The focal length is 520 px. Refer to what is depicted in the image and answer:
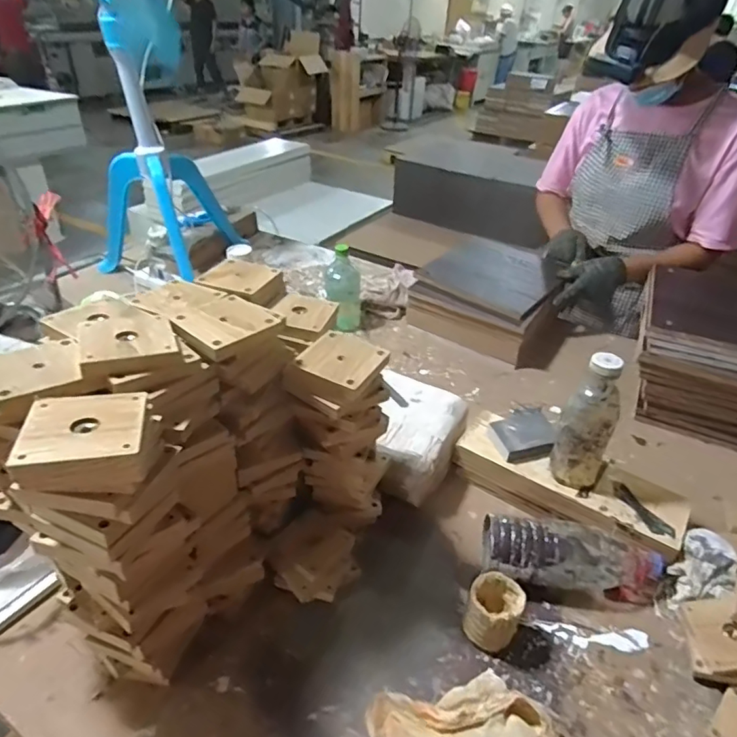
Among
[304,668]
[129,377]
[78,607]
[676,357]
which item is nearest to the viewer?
[129,377]

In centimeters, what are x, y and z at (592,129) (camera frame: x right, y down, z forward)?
(55.5, -59.1, 128.7)

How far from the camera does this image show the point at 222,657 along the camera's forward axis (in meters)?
0.623

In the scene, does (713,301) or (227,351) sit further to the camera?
(713,301)

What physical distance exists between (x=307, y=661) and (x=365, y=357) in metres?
0.376

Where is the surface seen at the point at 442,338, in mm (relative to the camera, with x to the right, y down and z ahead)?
(175, -72, 1226)

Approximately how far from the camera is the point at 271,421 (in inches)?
24.38

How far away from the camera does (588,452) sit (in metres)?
0.747

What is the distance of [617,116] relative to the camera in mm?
1240

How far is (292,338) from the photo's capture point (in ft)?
1.994

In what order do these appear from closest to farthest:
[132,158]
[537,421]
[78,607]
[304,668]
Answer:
[78,607], [304,668], [537,421], [132,158]

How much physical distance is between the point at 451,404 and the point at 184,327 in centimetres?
50.5

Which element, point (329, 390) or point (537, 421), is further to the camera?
point (537, 421)

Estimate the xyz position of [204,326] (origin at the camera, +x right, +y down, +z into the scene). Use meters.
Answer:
(-0.167, -0.043, 0.528)

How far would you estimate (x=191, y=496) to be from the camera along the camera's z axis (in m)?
0.512

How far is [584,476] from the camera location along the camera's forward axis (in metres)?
0.767

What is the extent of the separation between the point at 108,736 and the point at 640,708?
1.949ft

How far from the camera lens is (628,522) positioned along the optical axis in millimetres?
744

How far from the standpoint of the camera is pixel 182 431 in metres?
0.488

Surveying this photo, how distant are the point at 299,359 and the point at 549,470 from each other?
18.17 inches

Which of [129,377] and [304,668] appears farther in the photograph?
[304,668]

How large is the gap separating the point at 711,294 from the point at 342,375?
45.62 inches

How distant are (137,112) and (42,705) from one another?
1126 millimetres
